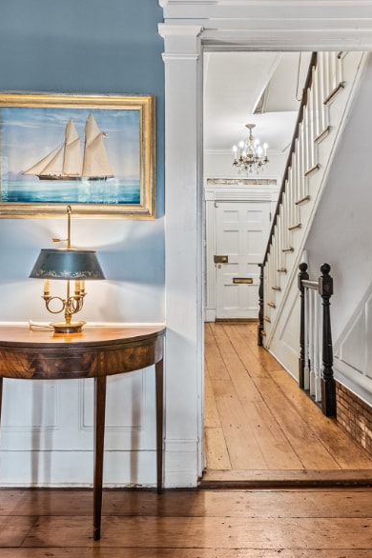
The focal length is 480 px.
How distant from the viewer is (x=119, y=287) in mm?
2147

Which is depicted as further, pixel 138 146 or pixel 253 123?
pixel 253 123

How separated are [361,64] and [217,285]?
17.4ft

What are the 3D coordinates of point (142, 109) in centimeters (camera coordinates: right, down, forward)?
(-19, -75, 210)

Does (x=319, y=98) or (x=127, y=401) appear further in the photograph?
(x=319, y=98)

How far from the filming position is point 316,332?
3.66 meters

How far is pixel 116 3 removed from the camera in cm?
210

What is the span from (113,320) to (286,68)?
11.2ft

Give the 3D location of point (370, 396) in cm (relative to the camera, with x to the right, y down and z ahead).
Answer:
(142, 90, 370)

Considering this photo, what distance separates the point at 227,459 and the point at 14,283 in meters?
1.36

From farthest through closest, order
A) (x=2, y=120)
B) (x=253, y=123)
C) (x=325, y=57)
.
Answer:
1. (x=253, y=123)
2. (x=325, y=57)
3. (x=2, y=120)

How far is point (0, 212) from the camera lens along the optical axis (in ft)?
6.90

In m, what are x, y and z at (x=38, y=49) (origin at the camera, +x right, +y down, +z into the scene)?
(-0.65, -1.02, 2.10)

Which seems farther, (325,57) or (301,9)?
(325,57)

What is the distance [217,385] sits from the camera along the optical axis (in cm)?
396

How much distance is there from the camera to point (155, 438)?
6.95ft

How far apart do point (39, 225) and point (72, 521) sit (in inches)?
48.1

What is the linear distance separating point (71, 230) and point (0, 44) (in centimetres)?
88

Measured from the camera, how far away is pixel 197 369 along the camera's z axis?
2.14 meters

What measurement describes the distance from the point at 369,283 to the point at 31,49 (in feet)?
9.15

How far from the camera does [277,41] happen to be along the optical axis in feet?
7.03

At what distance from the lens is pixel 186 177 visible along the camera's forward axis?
211 centimetres

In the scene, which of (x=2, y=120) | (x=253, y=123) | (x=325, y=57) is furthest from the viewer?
(x=253, y=123)
